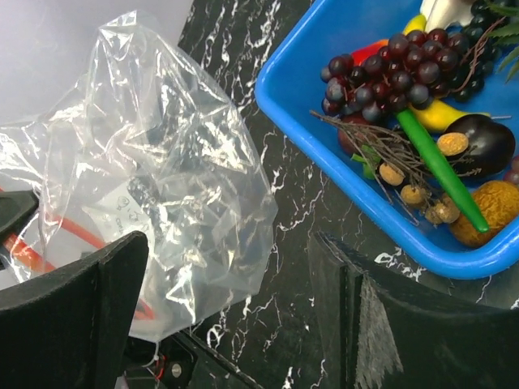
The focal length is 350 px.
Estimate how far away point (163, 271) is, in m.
0.21
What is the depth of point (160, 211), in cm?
21.9
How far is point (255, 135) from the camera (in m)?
0.56
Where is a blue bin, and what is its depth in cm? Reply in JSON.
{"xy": [342, 24], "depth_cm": 40.1}
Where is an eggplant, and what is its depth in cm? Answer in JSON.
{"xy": [490, 151], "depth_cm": 30.5}
